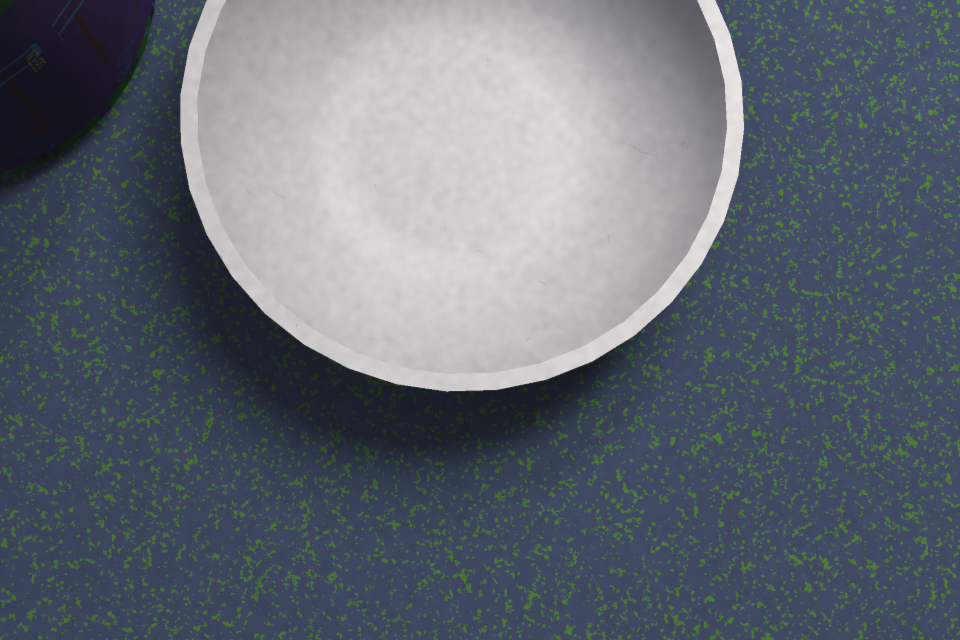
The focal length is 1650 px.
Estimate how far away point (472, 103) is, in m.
0.318
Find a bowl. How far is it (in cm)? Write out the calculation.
Pixel: (462, 173)
Opposite edges: (192, 195), (731, 195)
Apparent size = 731 - 192 = 539 px
Real size ≈ 9.4 cm
Depth = focal length × real size / apparent size = 1650 × 9.4 / 539 = 28.8 cm
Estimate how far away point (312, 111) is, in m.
0.315
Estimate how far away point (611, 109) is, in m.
0.316
